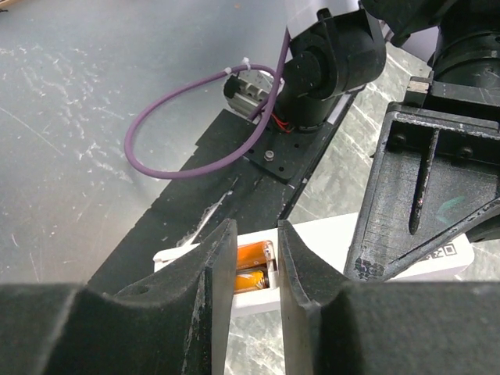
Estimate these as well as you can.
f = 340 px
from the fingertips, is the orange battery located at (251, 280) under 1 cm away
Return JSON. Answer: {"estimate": false}
